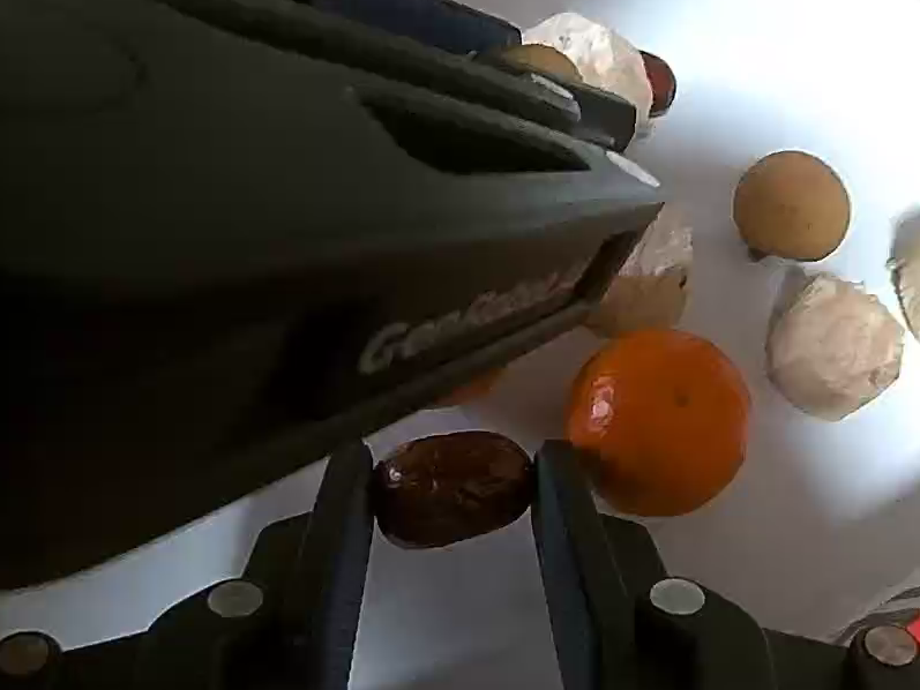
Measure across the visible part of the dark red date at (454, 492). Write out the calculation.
Physical size ≈ 1.8 cm
Edge pixels: (437, 433), (468, 538)
Size in the image = sqrt((468 - 437)^2 + (538 - 433)^2) = 109 px
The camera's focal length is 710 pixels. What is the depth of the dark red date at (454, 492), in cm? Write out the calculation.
Depth = focal length * physical size / size in the image = 710 * 1.8 / 109 = 11.7 cm
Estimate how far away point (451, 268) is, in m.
0.041
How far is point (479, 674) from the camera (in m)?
0.119
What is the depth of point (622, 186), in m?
0.066
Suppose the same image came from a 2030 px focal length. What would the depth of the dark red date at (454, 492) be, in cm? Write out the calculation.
Depth = focal length * physical size / size in the image = 2030 * 1.8 / 109 = 33.5 cm
